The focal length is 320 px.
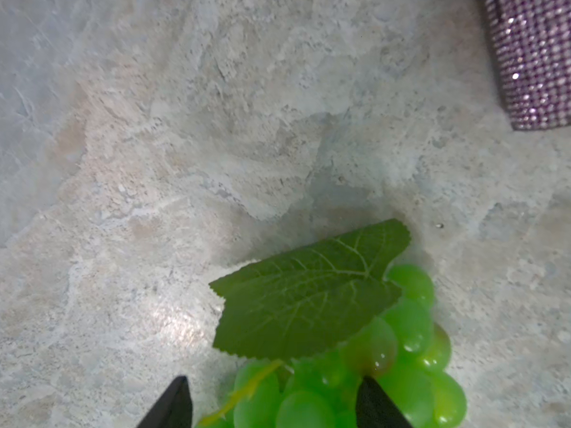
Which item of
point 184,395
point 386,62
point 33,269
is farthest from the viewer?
point 33,269

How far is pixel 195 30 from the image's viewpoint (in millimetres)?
126

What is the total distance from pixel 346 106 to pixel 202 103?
59mm

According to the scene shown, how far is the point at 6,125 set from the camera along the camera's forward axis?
0.135 meters

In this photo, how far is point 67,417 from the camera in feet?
0.519

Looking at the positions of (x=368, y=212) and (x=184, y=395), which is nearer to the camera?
(x=184, y=395)

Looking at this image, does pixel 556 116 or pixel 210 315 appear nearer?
pixel 556 116

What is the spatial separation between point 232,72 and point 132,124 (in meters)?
0.047

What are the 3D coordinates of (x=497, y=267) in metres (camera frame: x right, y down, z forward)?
(0.087, 0.020, 0.138)

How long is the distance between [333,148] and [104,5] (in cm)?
10.8

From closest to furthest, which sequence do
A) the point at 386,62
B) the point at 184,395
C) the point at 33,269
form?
the point at 184,395 < the point at 386,62 < the point at 33,269

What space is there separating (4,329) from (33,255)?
40mm

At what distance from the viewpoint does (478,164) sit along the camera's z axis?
0.131 meters

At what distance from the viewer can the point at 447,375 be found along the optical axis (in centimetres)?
12.0

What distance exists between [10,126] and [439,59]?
0.593ft

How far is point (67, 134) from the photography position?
5.31 inches

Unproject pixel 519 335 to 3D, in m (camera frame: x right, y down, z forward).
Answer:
(0.099, 0.048, 0.142)

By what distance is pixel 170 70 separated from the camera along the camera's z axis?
0.129 meters

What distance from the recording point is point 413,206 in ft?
0.442

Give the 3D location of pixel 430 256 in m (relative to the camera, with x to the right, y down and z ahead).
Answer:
(0.060, 0.017, 0.138)

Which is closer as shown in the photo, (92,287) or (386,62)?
(386,62)

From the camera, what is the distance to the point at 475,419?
15.0 centimetres

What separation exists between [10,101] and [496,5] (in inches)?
7.47
